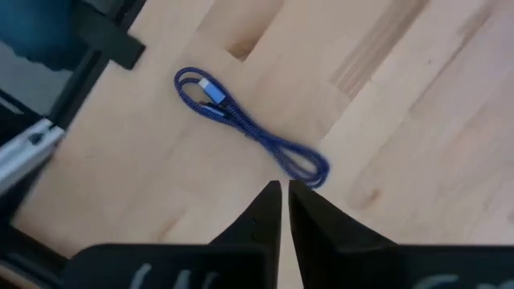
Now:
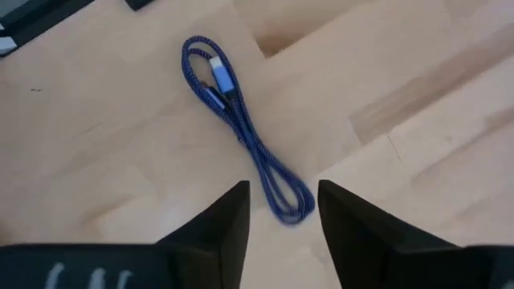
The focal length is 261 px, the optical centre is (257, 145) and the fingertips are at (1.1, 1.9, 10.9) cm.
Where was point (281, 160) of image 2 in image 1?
[287, 137]
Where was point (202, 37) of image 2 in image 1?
[185, 68]
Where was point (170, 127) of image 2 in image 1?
[190, 146]
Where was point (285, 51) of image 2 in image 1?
[255, 48]
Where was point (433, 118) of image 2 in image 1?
[408, 49]
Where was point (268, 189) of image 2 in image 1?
[285, 165]
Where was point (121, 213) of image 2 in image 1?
[182, 223]
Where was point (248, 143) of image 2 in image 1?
[253, 135]
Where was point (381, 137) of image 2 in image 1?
[366, 85]
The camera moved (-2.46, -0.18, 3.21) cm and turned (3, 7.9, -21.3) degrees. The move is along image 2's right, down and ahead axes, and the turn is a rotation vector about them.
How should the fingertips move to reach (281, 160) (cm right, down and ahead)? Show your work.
Match in image 1: (287, 137)
Lens distortion: small
Without the rotation = (287, 137) rotated by (-3, -7.9, 21.3) degrees = (250, 155)
Parallax in x = 250 - 281 = -31 px
Pixels from centre = 250 - 257 = -7 px
Depth = (focal length * move right - pixels from centre * move ahead) / parallax = (261 * (-2.46) - (-7) * 3.21) / (-31) = (-642.06 - (-22.47)) / (-31) = -619.59 / (-31) = 20.0 cm
Right of the camera = (x - centre x) * depth / focal length = (281 - 257) * 20.0 / 261 = 1.8 cm
Down from the camera = (y - centre y) * depth / focal length = (160 - 145) * 20.0 / 261 = 1.1 cm
Offset = (right, down, depth) - fingertips = (1.8, 1.1, 20.0) - (1.1, 1.9, 10.9) = (0.7, -0.8, 9.1) cm
Would closing now pinch that exact spot? no
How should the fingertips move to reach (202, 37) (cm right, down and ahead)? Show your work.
Match in image 1: (185, 68)
Lens distortion: small
Without the rotation = (185, 68) rotated by (-3, -7.9, 21.3) degrees = (179, 52)
Parallax in x = 179 - 202 = -23 px
Pixels from centre = 179 - 257 = -78 px
Depth = (focal length * move right - pixels from centre * move ahead) / parallax = (261 * (-2.46) - (-78) * 3.21) / (-23) = (-642.06 - (-250.38)) / (-23) = -391.68 / (-23) = 17.0 cm
Right of the camera = (x - centre x) * depth / focal length = (202 - 257) * 17.0 / 261 = -3.6 cm
Down from the camera = (y - centre y) * depth / focal length = (37 - 145) * 17.0 / 261 = -7.0 cm
Offset = (right, down, depth) - fingertips = (-3.6, -7.0, 17.0) - (1.1, 1.9, 10.9) = (-4.7, -8.9, 6.1) cm
Would closing now pinch that exact spot? no
